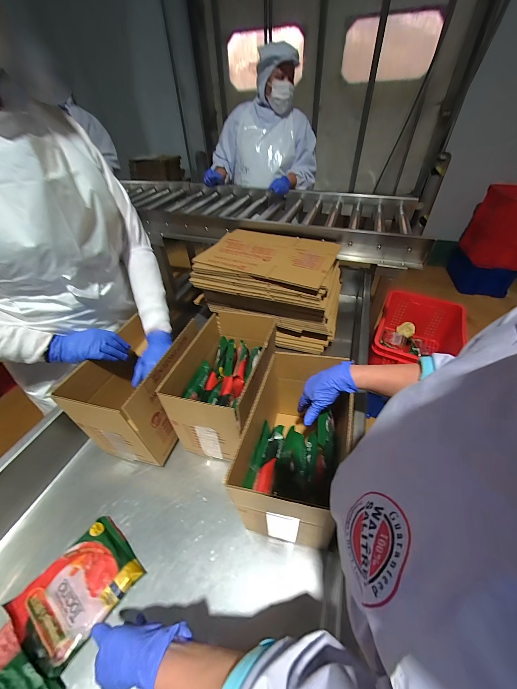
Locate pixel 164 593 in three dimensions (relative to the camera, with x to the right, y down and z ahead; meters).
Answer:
(-0.164, 0.435, 0.443)

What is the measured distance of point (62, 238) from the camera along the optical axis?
0.45 metres

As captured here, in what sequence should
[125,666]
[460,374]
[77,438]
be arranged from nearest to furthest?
1. [460,374]
2. [125,666]
3. [77,438]

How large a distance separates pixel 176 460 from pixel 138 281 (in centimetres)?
44.2

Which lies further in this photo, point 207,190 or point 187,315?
point 207,190

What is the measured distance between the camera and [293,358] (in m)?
0.54

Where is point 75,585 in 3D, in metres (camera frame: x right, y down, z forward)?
(-0.313, 0.412, 0.433)

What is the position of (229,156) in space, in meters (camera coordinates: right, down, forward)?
(-0.160, -1.048, 1.415)

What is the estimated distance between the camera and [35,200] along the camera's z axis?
15.76 inches

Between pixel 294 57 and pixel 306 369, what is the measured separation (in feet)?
4.52

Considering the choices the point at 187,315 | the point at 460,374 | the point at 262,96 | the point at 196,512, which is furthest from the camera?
the point at 262,96

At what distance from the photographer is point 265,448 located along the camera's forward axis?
0.48 m

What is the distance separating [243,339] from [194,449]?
1.007 feet

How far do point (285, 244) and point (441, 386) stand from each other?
30.36 inches

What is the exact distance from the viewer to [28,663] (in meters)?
0.37

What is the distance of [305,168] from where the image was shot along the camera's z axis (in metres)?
1.36

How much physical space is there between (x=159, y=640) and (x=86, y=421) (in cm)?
36.8

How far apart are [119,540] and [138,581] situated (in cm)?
7.8

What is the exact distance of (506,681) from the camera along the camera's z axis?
103 millimetres

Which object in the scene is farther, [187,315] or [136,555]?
[187,315]

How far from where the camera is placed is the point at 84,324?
562mm

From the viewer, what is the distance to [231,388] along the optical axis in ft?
1.97

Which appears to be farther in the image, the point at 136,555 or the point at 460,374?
the point at 136,555
